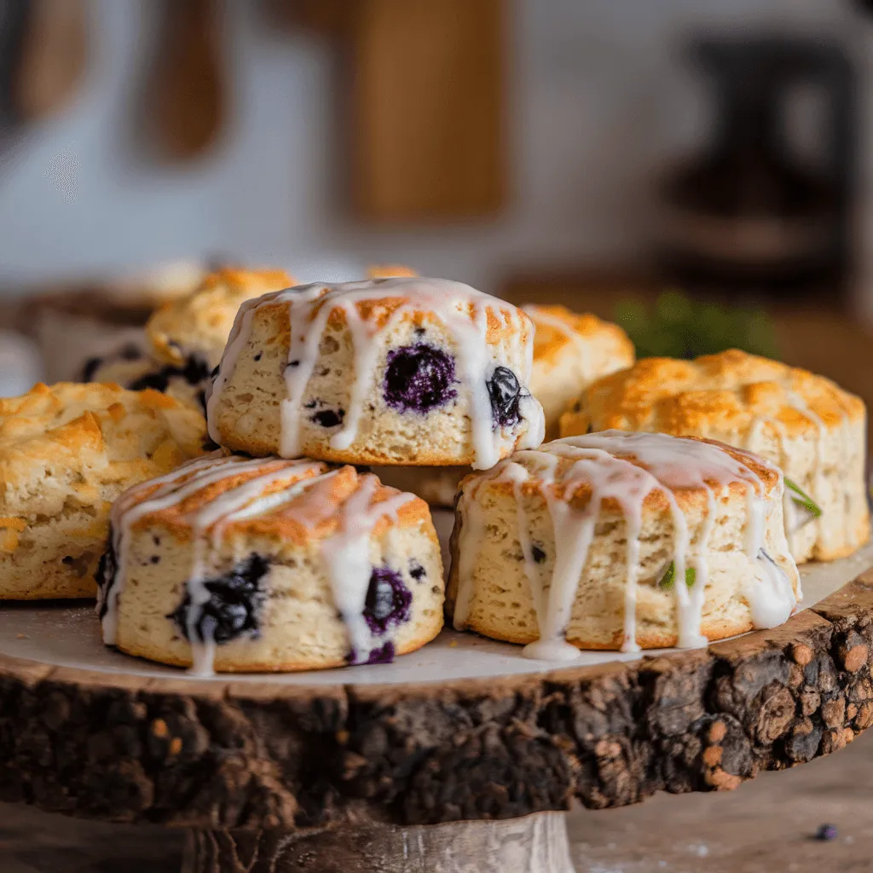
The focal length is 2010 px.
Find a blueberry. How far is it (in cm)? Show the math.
Location: (226, 604)
Opposite edges: (185, 638), (268, 568)
Apparent span = √((268 − 185)² + (638 − 568)²) = 109 px
Real span ≈ 2.1 cm
Depth = focal length × real span / apparent span = 2010 × 2.1 / 109 = 38.7 cm
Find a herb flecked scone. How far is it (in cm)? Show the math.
Location: (621, 546)
Opposite edges: (453, 553), (783, 538)
Apparent span = √((783 − 453)² + (553 − 538)²) = 330 px
Real span ≈ 6.5 cm
Depth = focal length × real span / apparent span = 2010 × 6.5 / 330 = 39.6 cm
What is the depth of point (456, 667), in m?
0.386
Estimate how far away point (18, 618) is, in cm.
41.5
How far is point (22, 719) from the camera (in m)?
0.378
